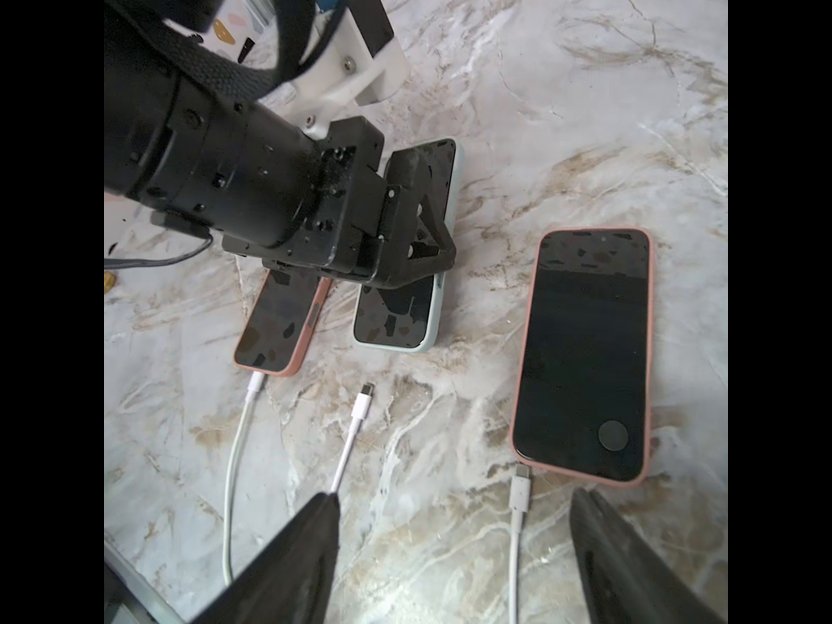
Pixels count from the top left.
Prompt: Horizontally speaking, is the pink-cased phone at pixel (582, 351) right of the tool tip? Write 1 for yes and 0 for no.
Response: 1

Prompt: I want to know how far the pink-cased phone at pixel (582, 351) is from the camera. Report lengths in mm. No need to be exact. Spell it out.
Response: two hundred ten millimetres

